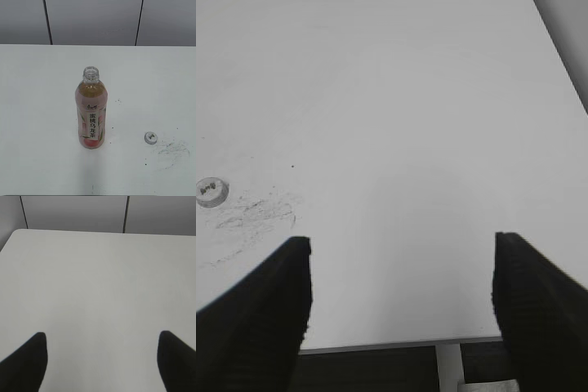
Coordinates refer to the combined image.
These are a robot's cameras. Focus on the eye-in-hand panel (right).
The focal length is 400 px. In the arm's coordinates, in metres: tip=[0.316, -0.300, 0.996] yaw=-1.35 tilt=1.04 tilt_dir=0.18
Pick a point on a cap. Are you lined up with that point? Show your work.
Cap: at (210, 191)
Going straight down, the gripper lands at: (380, 387)
Error right in the image ≈ -0.169 m
Error up in the image ≈ 0.174 m
Image right, in the arm's axes = (cos(yaw), sin(yaw)) = (cos(-1.35), sin(-1.35)) = (0.219, -0.976)
Image up, in the arm's axes = (-sin(yaw), cos(yaw)) = (0.976, 0.219)
Move = error right × image right + error up × image up = -0.169 × (0.219, -0.976) + 0.174 × (0.976, 0.219) = (0.133, 0.203) m
Target = tip + move = (0.316, -0.300) + (0.133, 0.203) = (0.449, -0.097) m
Length of the move = √(0.133² + 0.203²) = 0.243 m
Lined up (within 0.02 m)? 0.243 ≥ 0.02, so no
